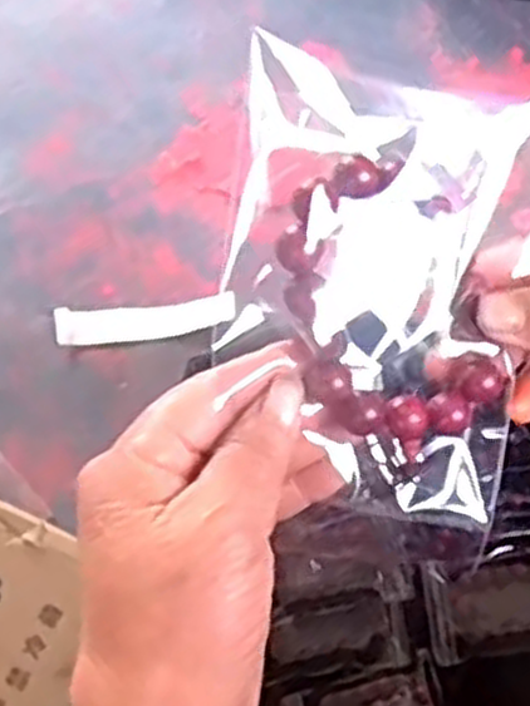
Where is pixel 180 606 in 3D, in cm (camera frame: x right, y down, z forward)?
(-2.2, 6.6, 26.1)

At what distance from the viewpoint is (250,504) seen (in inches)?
11.01

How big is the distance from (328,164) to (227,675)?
153 millimetres

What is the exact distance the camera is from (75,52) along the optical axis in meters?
1.22

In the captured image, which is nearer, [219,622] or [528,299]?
[219,622]

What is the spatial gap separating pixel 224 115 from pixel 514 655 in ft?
2.19

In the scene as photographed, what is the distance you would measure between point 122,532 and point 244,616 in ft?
0.13

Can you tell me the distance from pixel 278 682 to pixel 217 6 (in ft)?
2.80

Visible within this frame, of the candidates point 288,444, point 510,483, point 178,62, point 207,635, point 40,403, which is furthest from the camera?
point 178,62

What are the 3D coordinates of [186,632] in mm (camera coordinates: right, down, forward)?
(-20, 73, 260)

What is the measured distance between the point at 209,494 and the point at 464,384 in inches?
3.87

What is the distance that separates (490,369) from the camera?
0.32m

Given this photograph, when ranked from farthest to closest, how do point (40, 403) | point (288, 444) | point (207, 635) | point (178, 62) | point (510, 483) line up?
1. point (178, 62)
2. point (40, 403)
3. point (510, 483)
4. point (288, 444)
5. point (207, 635)

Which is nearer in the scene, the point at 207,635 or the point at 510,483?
the point at 207,635

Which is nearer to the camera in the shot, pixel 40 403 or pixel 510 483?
pixel 510 483

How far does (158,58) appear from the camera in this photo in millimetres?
1167

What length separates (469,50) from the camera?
1183mm

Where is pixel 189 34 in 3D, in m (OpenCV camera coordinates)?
(-0.090, -0.387, 1.208)

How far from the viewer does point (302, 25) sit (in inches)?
48.67

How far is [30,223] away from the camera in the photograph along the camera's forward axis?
104.7 cm

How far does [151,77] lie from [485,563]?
68.8cm

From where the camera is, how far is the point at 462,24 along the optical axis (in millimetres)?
1191

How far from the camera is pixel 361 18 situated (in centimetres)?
122.5
